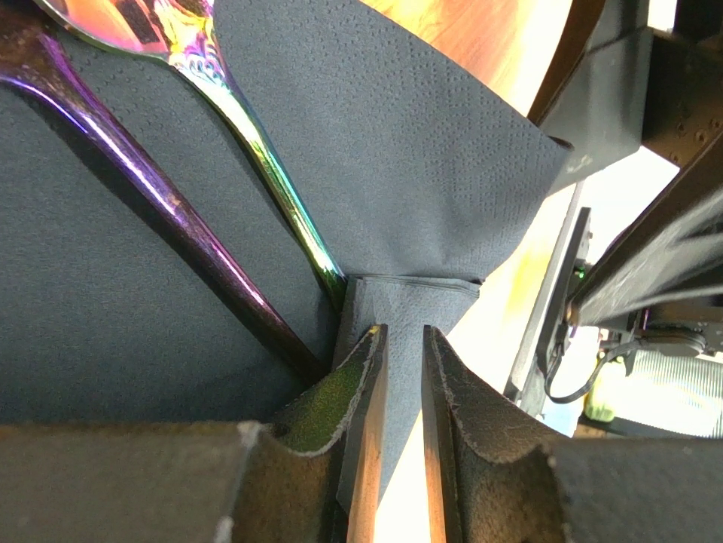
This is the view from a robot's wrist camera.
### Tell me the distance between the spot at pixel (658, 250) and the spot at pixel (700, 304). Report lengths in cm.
32.6 centimeters

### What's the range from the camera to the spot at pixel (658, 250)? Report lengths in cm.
13.5 centimeters

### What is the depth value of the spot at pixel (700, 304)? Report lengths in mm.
390 millimeters

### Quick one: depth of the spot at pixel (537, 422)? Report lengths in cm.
7.8 centimeters

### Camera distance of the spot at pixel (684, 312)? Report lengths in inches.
15.6 inches

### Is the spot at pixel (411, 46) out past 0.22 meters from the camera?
no

